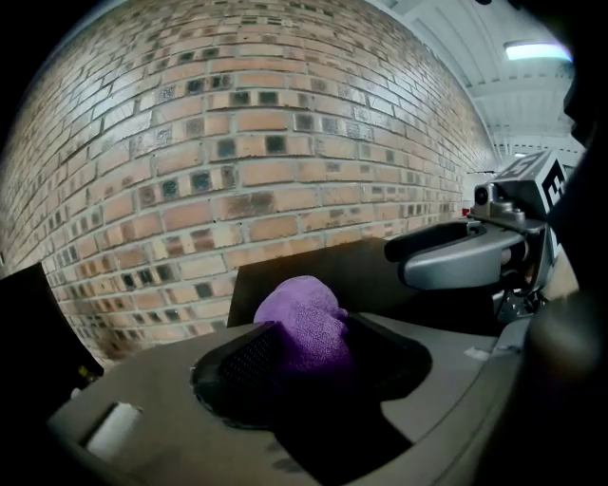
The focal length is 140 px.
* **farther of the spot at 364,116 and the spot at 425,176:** the spot at 425,176
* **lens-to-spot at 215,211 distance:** 11 in
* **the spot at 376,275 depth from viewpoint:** 9 in
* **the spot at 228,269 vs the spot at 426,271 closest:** the spot at 426,271
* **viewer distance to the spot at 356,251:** 13 in
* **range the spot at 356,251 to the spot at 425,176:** 20 in
